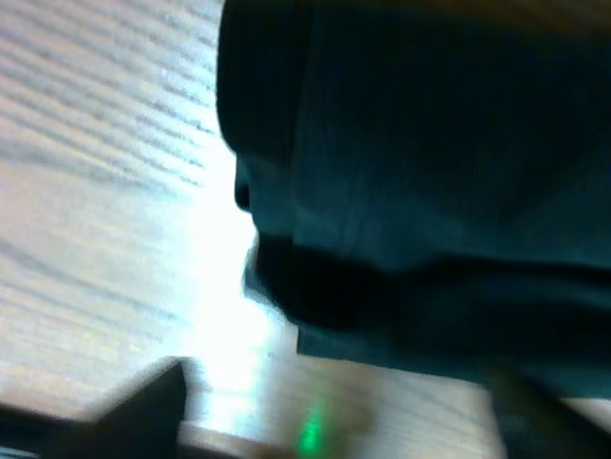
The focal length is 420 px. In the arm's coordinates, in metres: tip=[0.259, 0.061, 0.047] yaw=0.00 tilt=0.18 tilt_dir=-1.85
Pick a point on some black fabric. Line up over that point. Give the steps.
Black fabric: at (491, 177)
Where the gripper would land: (345, 245)
Gap right in the image ≈ 0.041 m
Gap up in the image ≈ 0.028 m
Image right, in the arm's axes = (cos(yaw), sin(yaw)) = (cos(0.00), sin(0.00)) = (1.000, 0.000)
Image up, in the arm's axes = (-sin(yaw), cos(yaw)) = (0.000, 1.000)
Move = gap right × image right + gap up × image up = 0.041 × (1.000, 0.000) + 0.028 × (0.000, 1.000) = (0.041, 0.028) m
Goal = tip + move = (0.259, 0.061) + (0.041, 0.028) = (0.300, 0.089) m
Length of the move = √(0.041² + 0.028²) = 0.050 m
Lined up before moving (within 0.02 m)? 0.050 ≥ 0.02, so no
